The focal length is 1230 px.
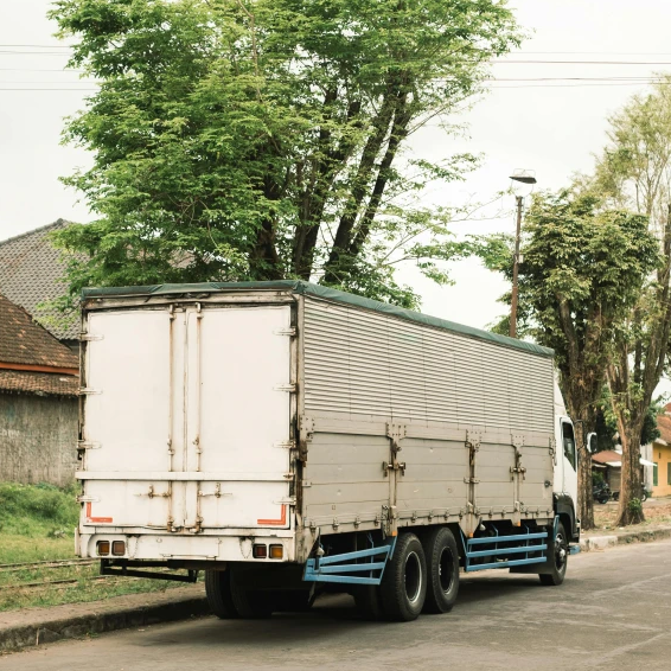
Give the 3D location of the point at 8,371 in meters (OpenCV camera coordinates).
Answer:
(-8.32, 0.92, 31.21)

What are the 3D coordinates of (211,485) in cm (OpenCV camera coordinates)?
(-114, 138, 1126)

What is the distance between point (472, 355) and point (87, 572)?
246 inches

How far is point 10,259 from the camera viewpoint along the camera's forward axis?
4826 centimetres

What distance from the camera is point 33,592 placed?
14.5m

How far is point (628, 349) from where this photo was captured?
36.6 m

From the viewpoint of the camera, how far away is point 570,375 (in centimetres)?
3202

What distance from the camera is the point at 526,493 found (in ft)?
56.1

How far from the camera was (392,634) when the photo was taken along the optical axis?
12.2 meters

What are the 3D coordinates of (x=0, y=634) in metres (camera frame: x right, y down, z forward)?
(-3.04, 2.72, 11.10)

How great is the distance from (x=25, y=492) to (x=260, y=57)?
454 inches

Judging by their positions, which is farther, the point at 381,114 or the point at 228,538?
the point at 381,114

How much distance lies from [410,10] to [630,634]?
12.6 meters

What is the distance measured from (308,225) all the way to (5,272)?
1123 inches

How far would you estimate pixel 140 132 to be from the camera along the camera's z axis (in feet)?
64.6

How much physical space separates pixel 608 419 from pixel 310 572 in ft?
93.9

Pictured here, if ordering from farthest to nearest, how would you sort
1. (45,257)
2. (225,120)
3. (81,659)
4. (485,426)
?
(45,257) → (225,120) → (485,426) → (81,659)

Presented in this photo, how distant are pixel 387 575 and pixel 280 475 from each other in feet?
8.68

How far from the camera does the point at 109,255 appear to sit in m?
20.1

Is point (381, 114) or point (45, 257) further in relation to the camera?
point (45, 257)

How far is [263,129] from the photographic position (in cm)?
1927

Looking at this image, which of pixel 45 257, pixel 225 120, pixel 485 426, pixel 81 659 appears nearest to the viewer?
pixel 81 659
